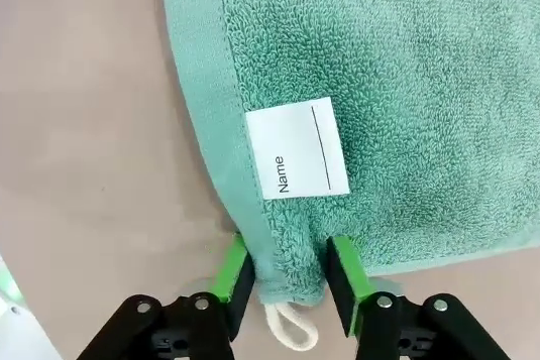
Measured across, the white tag comes to 31 millimetres.
The distance between the lens and the white tag is 127 millimetres.
The towel has a depth from the camera of 120 millimetres.
